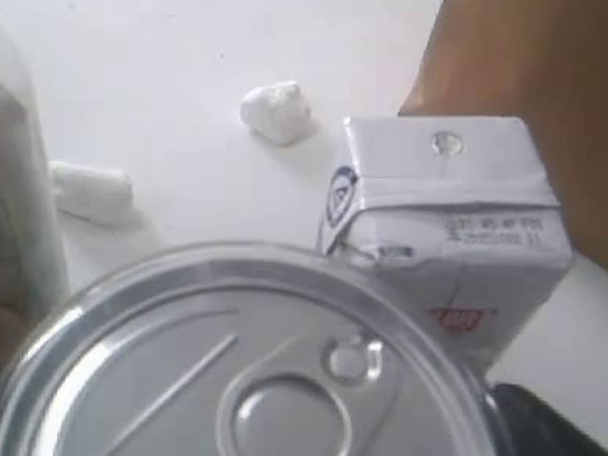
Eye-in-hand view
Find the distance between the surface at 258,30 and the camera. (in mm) The surface at 258,30 appears at a camera distance of 354 millimetres.
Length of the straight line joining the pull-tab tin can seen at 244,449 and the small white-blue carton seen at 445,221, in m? A straight line from the pull-tab tin can seen at 244,449 to the small white-blue carton seen at 445,221 would be 0.083 metres long.
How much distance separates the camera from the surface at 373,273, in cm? The estimated depth of the surface at 373,273 from the camera is 15.7 centimetres.
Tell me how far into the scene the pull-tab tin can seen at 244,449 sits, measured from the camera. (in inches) The pull-tab tin can seen at 244,449 appears at a camera distance of 3.6 inches.
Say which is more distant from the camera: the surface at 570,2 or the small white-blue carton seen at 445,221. Between the small white-blue carton seen at 445,221 and the surface at 570,2, the one that lies farther from the camera is the surface at 570,2.
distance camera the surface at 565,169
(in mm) The camera is separated from the surface at 565,169 by 275 millimetres.
